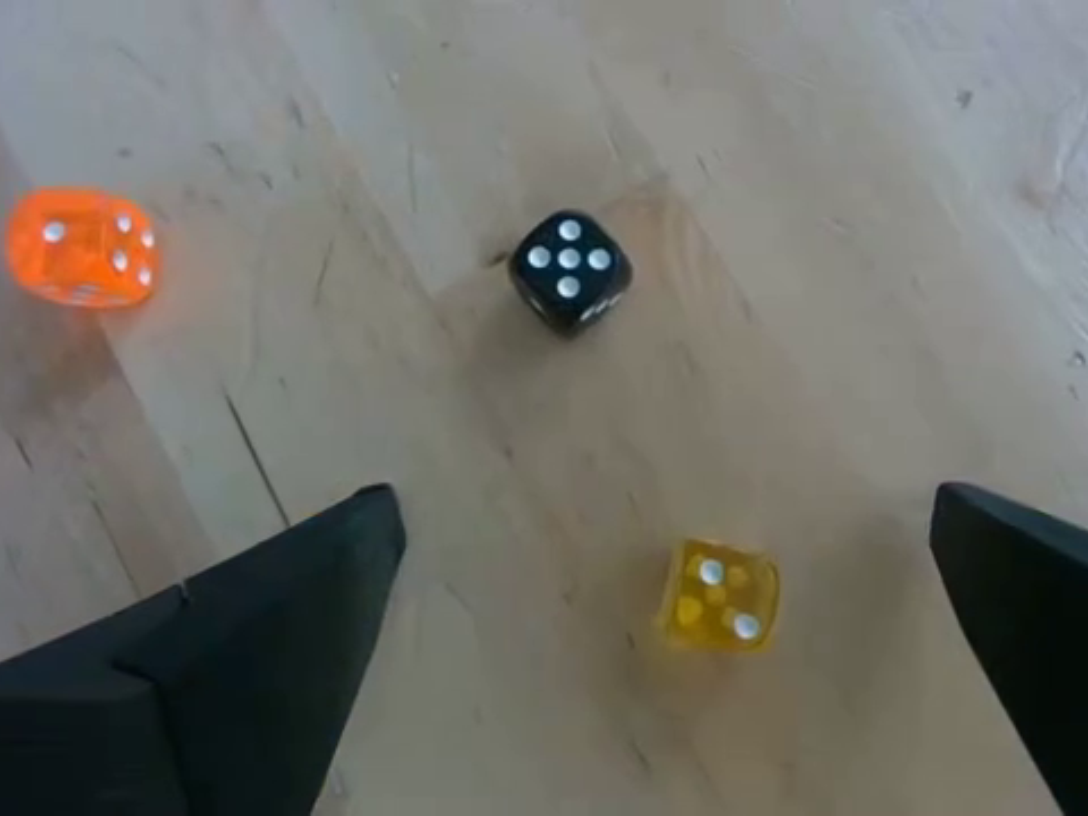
the small translucent yellow die at (719, 601) aperture needed: 1.5 cm
the small black die at (567, 259)_width: 1.6 cm
